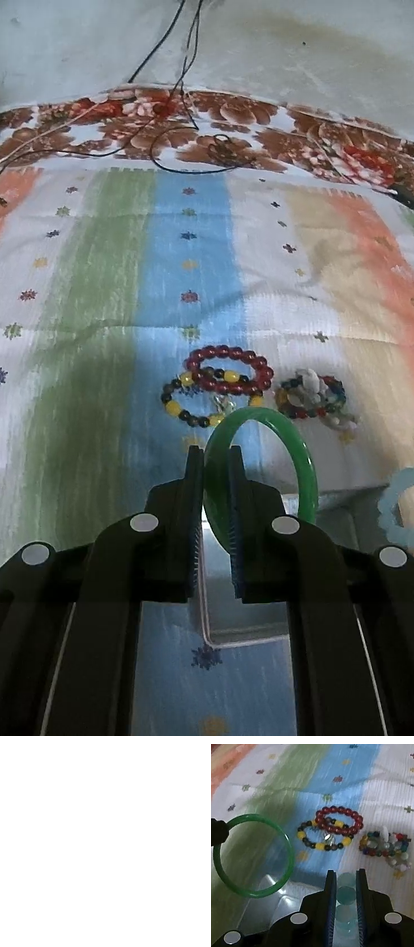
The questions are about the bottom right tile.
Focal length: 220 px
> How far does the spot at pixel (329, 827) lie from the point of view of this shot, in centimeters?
It's about 33.9 centimeters away.
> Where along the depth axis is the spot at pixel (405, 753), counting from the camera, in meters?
0.403 meters from the camera.
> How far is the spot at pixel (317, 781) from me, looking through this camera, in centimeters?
The depth is 40.6 centimeters.
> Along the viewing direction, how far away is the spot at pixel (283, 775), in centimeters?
It's about 44.0 centimeters away.
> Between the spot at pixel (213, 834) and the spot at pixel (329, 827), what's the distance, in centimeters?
I get 21.4 centimeters.
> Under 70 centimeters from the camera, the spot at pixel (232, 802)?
Yes.
